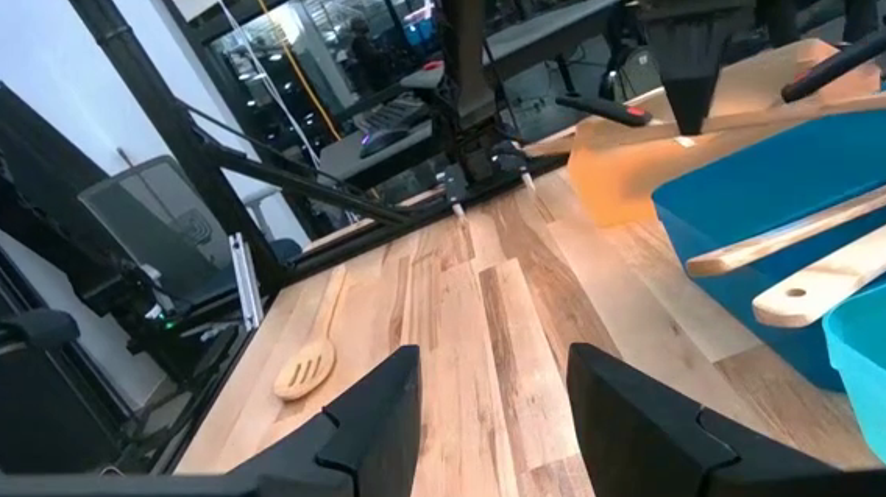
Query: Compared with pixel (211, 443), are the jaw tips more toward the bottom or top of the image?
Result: top
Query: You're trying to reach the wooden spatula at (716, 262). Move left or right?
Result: right
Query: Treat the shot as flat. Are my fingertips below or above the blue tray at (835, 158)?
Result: below
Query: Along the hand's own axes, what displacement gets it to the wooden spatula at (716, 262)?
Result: right 11.2 cm, down 2.2 cm, forward 13.0 cm
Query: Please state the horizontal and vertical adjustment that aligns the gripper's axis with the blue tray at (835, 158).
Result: right 27.5 cm, up 0.5 cm
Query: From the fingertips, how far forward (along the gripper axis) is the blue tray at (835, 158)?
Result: 29.2 cm
